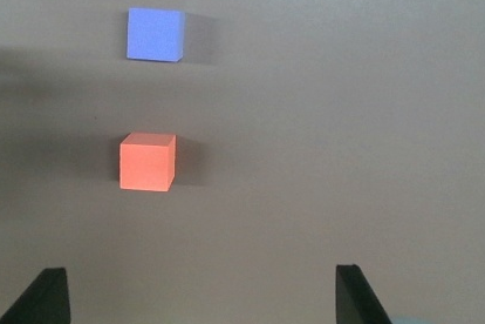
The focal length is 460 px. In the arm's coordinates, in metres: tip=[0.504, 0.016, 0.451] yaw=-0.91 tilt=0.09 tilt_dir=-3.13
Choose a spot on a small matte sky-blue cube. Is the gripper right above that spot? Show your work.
Small matte sky-blue cube: at (155, 29)
Spot straight below the gripper: (239, 89)
Offset right in the picture ≈ -0.098 m
Offset up in the picture ≈ 0.081 m
Picture right, in the arm's axes = (cos(yaw), sin(yaw)) = (cos(-0.91), sin(-0.91)) = (0.614, -0.790)
Picture up, in the arm's axes = (-sin(yaw), cos(yaw)) = (0.790, 0.614)
Move = offset right × picture right + offset up × picture up = -0.098 × (0.614, -0.790) + 0.081 × (0.790, 0.614) = (0.004, 0.127) m
Goal = tip + move = (0.504, 0.016) + (0.004, 0.127) = (0.508, 0.143) m
Distance to move = √(0.004² + 0.127²) = 0.127 m
Lined up (within 0.02 m)? 0.127 ≥ 0.02, so no
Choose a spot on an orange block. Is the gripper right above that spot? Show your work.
Orange block: at (148, 154)
Spot straight below the gripper: (239, 89)
Offset right in the picture ≈ -0.113 m
Offset up in the picture ≈ -0.073 m
Picture right, in the arm's axes = (cos(yaw), sin(yaw)) = (cos(-0.91), sin(-0.91)) = (0.614, -0.790)
Picture up, in the arm's axes = (-sin(yaw), cos(yaw)) = (0.790, 0.614)
Move = offset right × picture right + offset up × picture up = -0.113 × (0.614, -0.790) + (-0.073) × (0.790, 0.614) = (-0.127, 0.044) m
Goal = tip + move = (0.504, 0.016) + (-0.127, 0.044) = (0.377, 0.060) m
Distance to move = √((-0.127)² + 0.044²) = 0.134 m
Lined up (within 0.02 m)? 0.134 ≥ 0.02, so no
